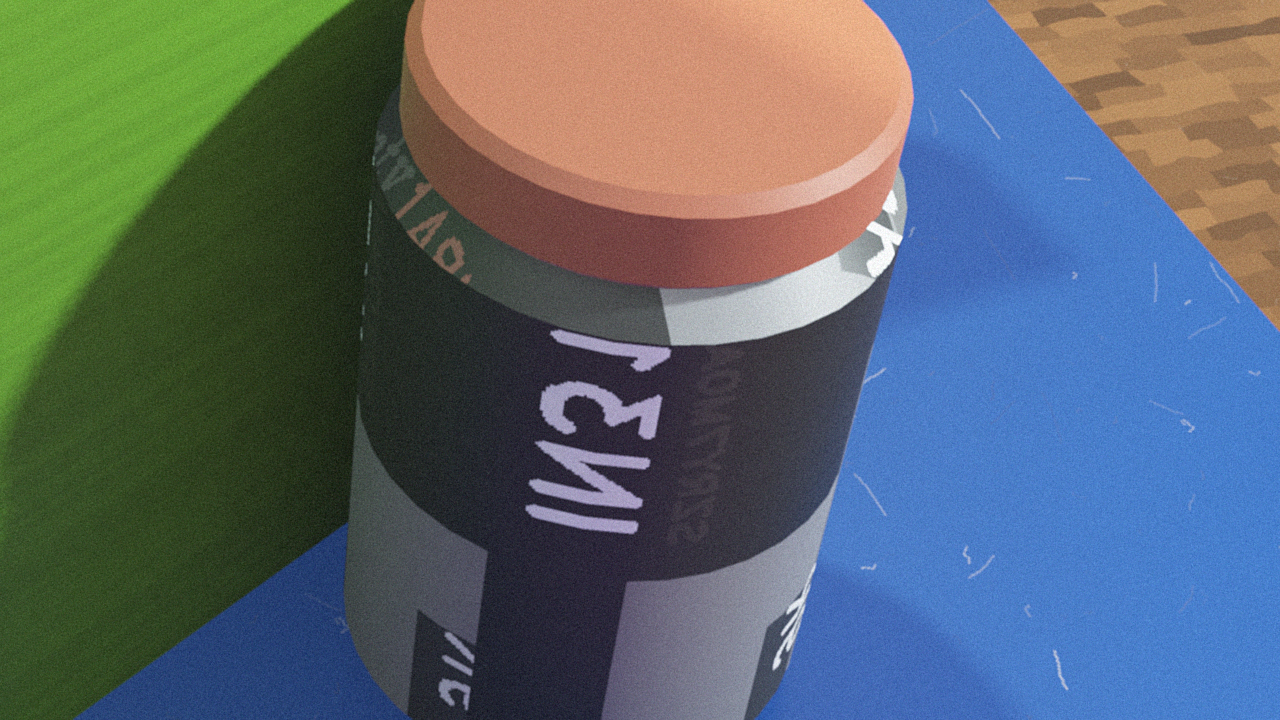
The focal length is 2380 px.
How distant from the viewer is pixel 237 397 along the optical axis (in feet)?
1.146

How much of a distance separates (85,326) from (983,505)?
0.174 m

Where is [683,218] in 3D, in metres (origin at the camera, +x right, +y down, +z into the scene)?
(0.005, -0.017, 0.287)

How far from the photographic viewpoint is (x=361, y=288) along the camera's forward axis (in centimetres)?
36.1

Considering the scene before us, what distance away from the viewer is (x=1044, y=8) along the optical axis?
66.70 inches

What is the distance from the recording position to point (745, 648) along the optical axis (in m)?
0.349

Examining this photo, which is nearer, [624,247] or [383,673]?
[624,247]

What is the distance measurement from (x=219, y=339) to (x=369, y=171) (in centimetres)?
3.3

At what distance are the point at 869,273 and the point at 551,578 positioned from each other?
0.200ft

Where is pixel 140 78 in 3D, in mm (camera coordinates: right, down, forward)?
(-62, -35, 294)

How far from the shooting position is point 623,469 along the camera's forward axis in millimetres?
312

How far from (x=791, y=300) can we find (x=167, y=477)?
101mm

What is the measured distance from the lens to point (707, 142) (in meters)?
0.296

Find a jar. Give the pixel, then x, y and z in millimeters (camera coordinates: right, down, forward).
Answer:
(614, 347), at (-3, -2, 297)

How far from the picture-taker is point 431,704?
35.4 centimetres

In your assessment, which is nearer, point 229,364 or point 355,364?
point 229,364

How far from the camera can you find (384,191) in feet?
1.023

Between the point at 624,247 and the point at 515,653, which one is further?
the point at 515,653
